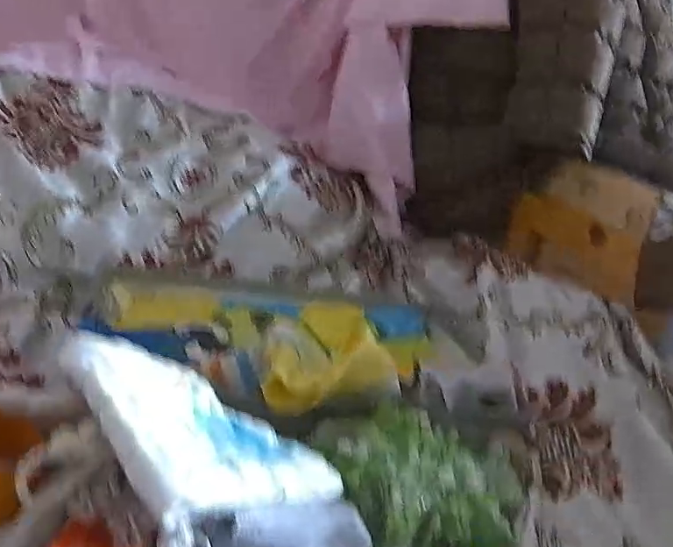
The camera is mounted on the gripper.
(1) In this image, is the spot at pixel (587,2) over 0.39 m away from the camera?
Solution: Yes
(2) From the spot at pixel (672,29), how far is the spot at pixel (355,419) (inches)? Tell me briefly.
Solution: distance from the spot at pixel (672,29) to the spot at pixel (355,419) is roughly 40.5 in
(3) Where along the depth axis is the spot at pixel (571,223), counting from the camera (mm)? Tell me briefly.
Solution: The range from the camera to the spot at pixel (571,223) is 869 mm.
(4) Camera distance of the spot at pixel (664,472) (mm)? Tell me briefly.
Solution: The depth of the spot at pixel (664,472) is 469 mm.
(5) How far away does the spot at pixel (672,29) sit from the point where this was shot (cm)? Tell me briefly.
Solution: The spot at pixel (672,29) lies at roughly 103.3 cm from the camera.
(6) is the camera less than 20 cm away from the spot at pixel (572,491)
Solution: No
